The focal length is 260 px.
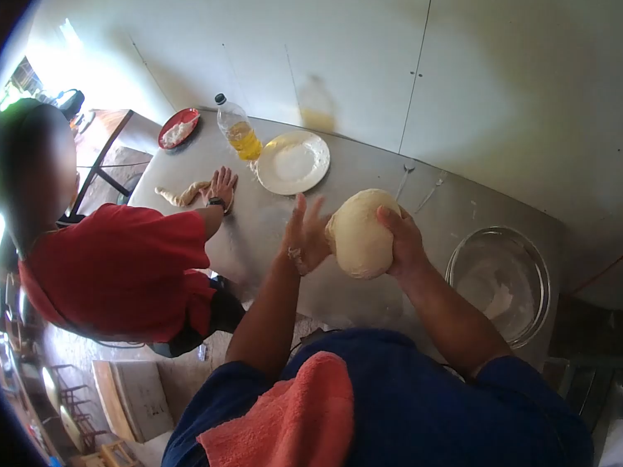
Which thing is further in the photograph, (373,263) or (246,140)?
(246,140)

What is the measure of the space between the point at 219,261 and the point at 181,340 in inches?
11.51

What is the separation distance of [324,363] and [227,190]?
0.734 metres

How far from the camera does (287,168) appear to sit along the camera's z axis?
852 mm

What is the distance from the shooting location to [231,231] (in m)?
0.883

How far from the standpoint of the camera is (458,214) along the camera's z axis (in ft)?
2.370

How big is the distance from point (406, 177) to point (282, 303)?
589mm

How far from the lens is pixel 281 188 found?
83.5cm

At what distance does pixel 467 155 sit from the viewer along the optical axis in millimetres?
603

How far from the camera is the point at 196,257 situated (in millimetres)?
532

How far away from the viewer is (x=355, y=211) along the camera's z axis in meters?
0.367

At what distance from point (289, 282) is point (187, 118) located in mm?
1048

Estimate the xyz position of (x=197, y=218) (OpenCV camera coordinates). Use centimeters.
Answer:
(-26.1, -3.3, 53.9)

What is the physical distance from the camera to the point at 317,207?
506mm

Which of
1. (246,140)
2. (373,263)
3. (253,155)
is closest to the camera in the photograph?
(373,263)

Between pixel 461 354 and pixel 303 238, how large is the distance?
1.127 ft

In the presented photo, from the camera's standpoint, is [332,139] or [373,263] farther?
[332,139]

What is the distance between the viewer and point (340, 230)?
38.9cm

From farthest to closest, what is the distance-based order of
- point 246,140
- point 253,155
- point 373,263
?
point 253,155
point 246,140
point 373,263

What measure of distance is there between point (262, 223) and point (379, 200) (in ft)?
1.853

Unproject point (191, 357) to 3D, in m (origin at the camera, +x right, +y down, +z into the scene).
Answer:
(-0.897, 0.868, 1.527)

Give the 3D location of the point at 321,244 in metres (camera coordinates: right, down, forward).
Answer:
(0.020, 0.021, 0.497)
